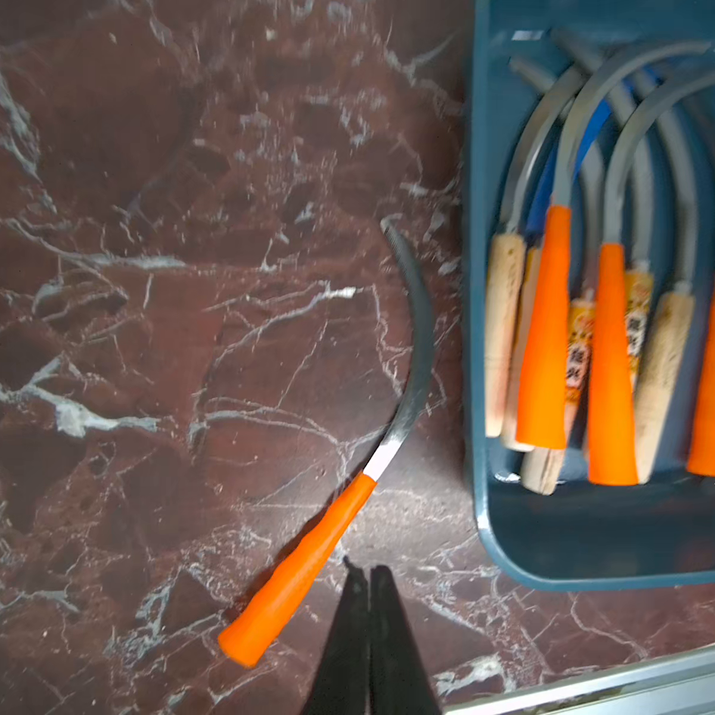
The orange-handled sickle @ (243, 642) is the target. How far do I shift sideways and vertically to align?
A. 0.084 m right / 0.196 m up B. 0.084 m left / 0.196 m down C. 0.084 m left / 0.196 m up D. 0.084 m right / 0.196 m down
B
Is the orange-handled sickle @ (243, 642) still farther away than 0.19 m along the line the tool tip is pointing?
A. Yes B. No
B
